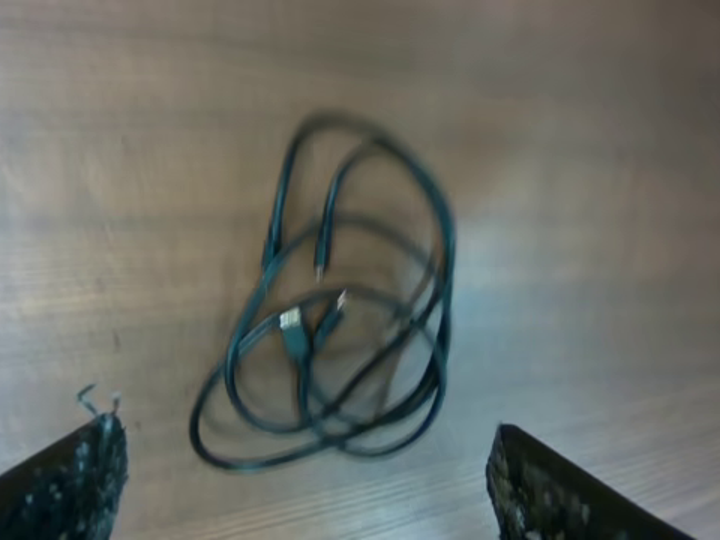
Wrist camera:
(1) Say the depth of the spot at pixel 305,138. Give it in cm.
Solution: 30.6 centimeters
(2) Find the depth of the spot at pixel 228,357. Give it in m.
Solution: 0.284 meters
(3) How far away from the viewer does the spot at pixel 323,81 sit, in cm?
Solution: 31.1 centimeters
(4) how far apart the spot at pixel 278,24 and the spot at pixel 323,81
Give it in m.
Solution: 0.043 meters
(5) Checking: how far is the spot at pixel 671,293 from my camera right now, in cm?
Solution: 48.5 centimeters
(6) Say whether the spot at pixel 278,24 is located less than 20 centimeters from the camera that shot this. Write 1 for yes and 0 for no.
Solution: 0
